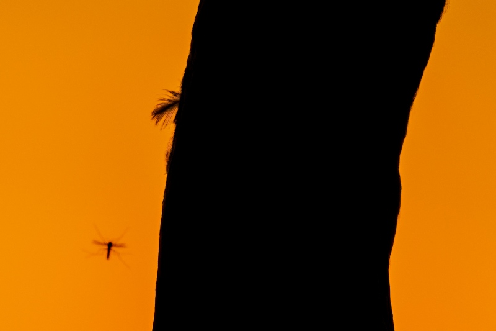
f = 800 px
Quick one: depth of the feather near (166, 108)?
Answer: 26.3 cm
